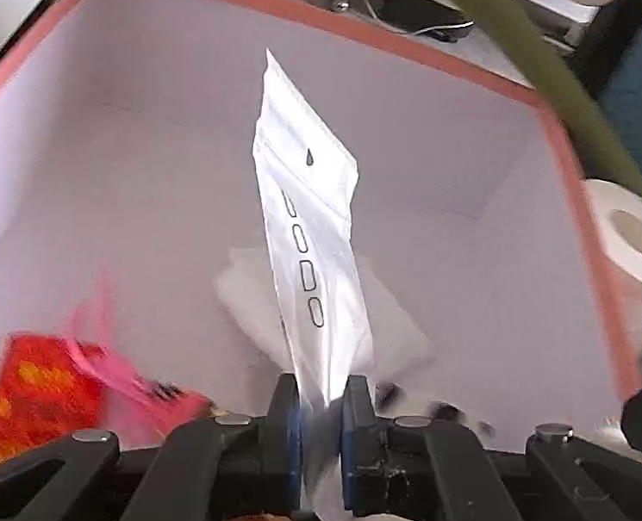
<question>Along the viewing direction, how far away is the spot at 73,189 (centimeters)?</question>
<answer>roughly 37.1 centimeters</answer>
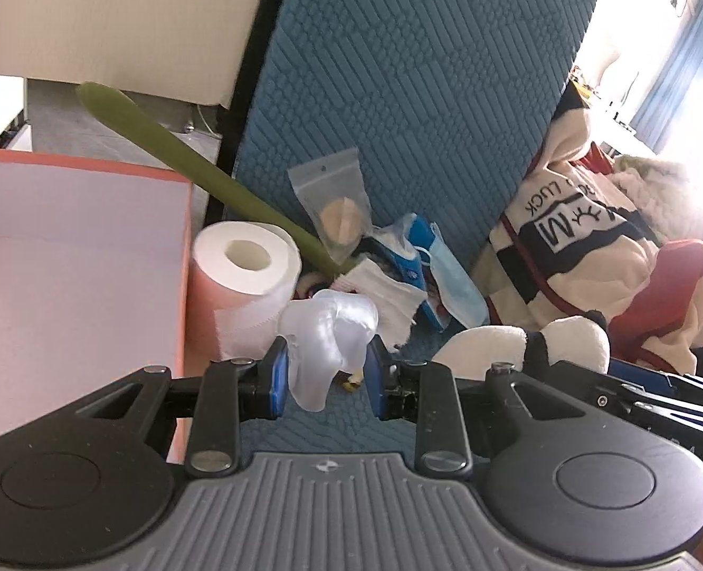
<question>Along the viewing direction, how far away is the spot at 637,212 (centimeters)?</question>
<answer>roughly 61.3 centimeters</answer>
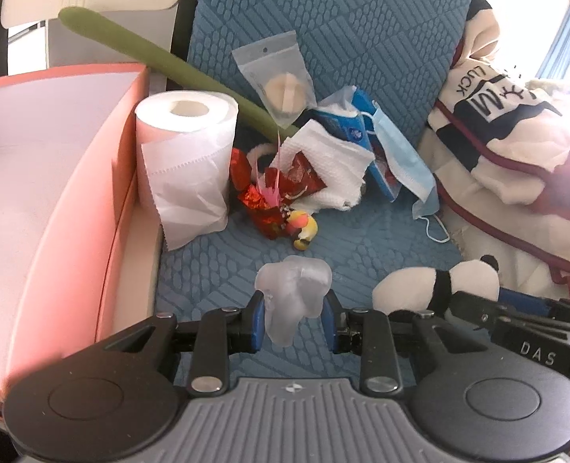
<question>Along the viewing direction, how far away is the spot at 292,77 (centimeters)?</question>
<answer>roughly 31.4 centimeters</answer>
